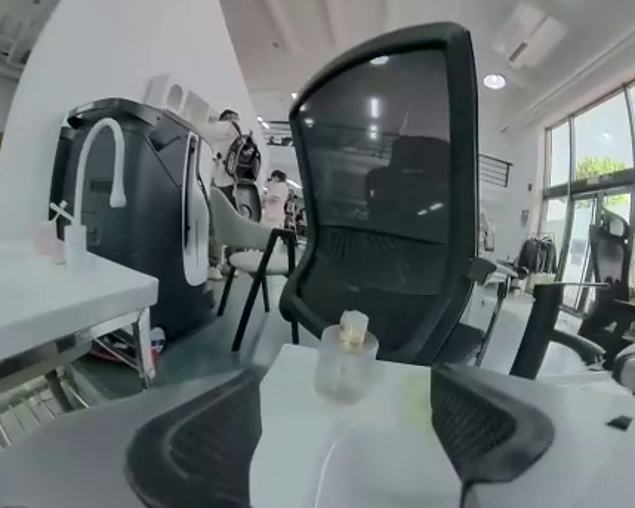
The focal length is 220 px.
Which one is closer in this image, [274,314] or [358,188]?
[358,188]

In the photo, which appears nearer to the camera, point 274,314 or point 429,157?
point 429,157

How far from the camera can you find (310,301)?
56.4 cm

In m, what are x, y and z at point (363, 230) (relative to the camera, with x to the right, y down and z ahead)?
(0.093, -0.049, 0.450)

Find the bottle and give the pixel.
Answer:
(345,357)

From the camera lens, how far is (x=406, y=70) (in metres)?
0.252

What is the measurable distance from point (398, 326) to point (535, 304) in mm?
217

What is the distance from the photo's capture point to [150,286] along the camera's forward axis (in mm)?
419

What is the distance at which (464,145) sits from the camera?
24.0cm

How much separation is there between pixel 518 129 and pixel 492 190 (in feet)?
6.351

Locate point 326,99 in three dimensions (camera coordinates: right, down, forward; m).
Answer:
(0.010, -0.306, 0.395)

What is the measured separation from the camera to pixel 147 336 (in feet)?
1.417

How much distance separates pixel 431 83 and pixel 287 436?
45.0 centimetres

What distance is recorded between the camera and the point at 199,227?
3.616ft

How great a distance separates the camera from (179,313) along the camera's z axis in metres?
1.013

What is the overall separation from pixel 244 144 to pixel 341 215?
6.423ft

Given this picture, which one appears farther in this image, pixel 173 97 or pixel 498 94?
pixel 498 94

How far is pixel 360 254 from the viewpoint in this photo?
467mm
